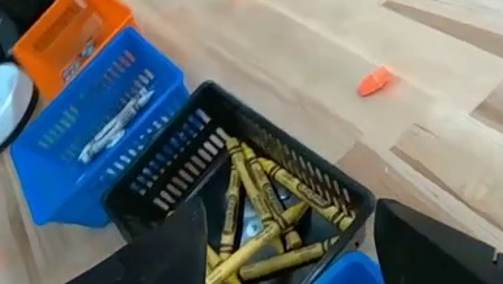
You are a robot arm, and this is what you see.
Sideways direction for the blue basket near (x=64, y=202) to reach alignment with the gripper, in image terms: right.
The side of the image the black basket near (x=178, y=170) must move toward to reach the blue basket near (x=64, y=202) is the left.
